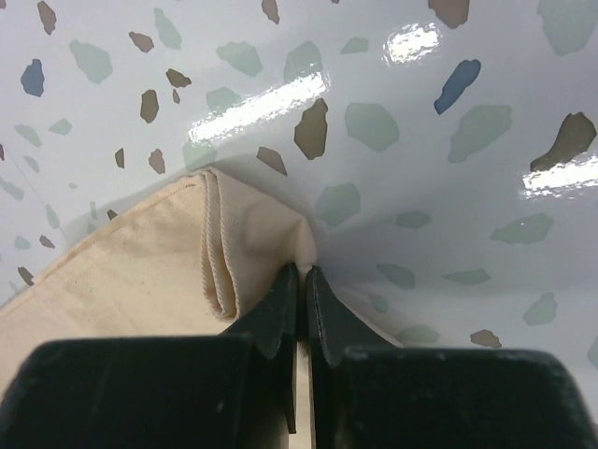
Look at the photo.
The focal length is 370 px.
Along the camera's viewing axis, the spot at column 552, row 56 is 0.092 m out.
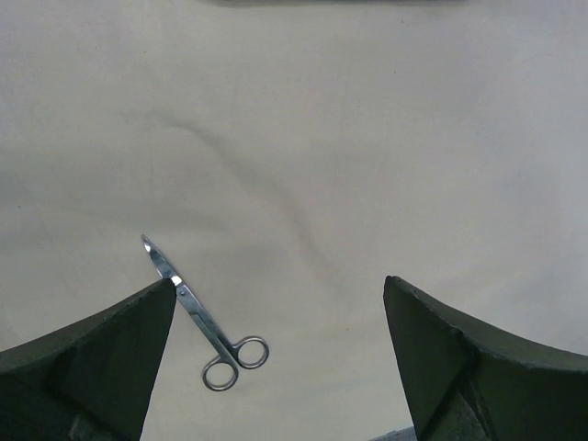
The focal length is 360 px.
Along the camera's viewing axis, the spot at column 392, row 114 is 0.274 m out.
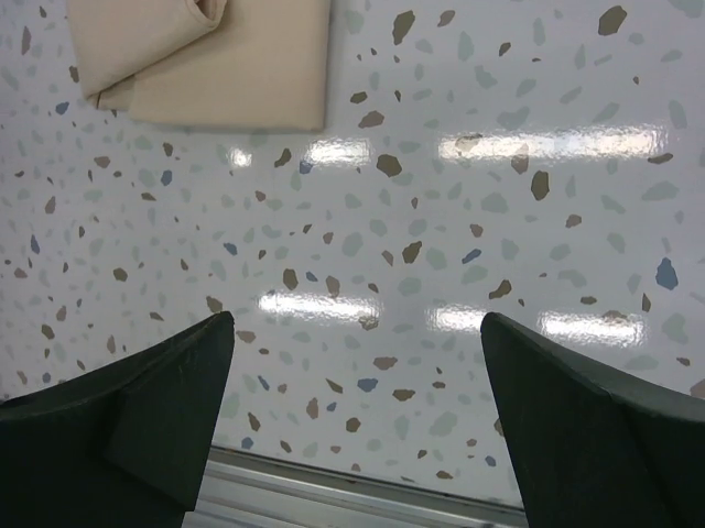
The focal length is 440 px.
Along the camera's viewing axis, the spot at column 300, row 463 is 0.406 m out.
